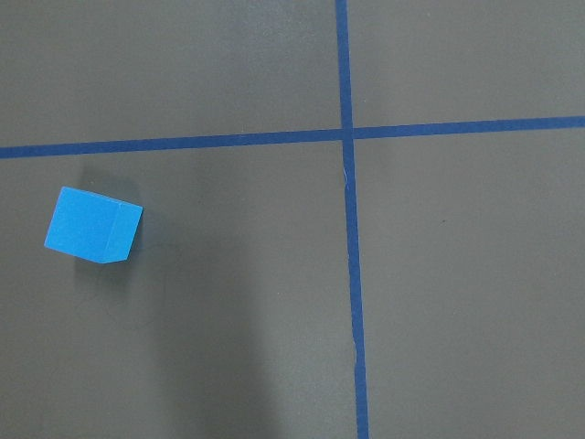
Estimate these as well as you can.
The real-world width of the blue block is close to 6.3 centimeters.
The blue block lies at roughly 32.7 centimeters from the camera.
